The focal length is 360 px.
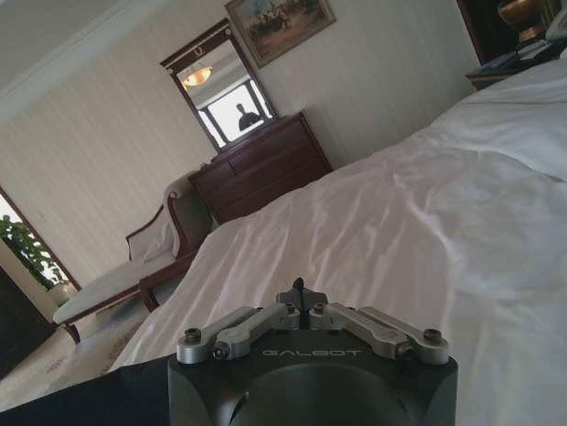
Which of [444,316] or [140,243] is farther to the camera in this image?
[140,243]

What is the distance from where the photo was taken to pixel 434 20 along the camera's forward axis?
3105mm

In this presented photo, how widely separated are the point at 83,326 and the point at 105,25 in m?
3.185

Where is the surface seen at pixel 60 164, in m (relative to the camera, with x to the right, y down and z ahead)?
(-2.362, -0.514, 3.776)

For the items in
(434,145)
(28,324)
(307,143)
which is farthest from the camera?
(28,324)

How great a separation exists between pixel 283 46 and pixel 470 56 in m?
1.667

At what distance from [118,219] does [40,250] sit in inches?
78.64

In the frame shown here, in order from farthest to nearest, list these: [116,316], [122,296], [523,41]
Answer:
[116,316], [122,296], [523,41]

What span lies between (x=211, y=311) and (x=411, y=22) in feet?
10.470

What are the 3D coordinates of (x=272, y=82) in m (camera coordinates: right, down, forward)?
(-0.098, -1.220, 3.377)

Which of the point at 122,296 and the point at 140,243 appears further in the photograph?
the point at 140,243

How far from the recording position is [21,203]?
394.7cm

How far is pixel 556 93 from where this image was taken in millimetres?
877

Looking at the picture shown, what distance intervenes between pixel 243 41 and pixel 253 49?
0.110m

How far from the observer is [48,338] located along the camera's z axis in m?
4.370

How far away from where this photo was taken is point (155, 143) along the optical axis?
11.940ft

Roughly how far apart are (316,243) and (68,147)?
3684mm

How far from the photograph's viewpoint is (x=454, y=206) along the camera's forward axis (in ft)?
2.479

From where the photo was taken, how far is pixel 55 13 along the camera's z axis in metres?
2.926

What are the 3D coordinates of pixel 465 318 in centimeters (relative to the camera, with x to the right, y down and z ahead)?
(24.9, 14.5, 48.8)

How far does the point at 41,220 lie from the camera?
3.995 meters

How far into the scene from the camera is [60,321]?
3.440 m
